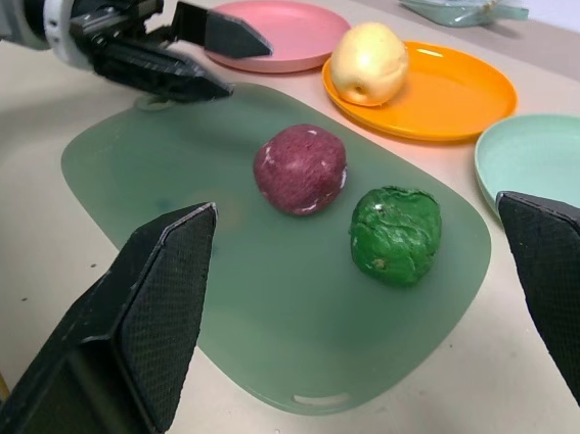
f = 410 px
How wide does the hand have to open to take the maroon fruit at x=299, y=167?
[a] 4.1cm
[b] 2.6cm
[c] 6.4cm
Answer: c
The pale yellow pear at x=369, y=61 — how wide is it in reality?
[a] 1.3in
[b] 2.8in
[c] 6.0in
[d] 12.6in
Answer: b
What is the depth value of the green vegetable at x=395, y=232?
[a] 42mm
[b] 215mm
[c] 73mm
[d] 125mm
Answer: b
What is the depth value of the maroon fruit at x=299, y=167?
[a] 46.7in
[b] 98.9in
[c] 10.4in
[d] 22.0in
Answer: c
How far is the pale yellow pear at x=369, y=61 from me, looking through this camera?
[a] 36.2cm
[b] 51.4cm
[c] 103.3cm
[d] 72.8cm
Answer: a
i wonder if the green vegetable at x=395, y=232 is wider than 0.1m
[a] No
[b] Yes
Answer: a
